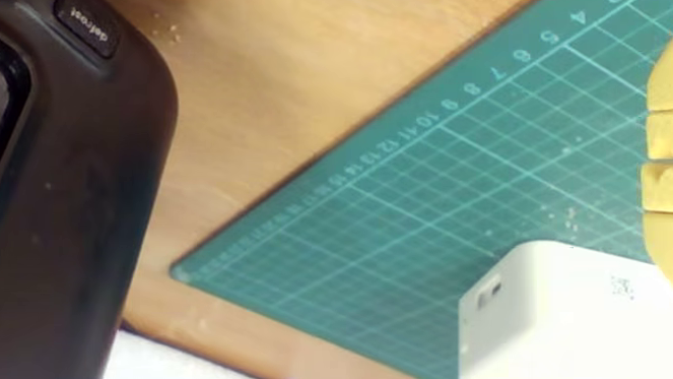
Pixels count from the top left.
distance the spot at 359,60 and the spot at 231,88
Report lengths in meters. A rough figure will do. 0.07 m
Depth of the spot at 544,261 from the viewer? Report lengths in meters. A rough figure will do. 0.44 m
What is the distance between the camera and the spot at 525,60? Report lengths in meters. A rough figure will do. 0.34 m
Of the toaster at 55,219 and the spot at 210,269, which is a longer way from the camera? the spot at 210,269
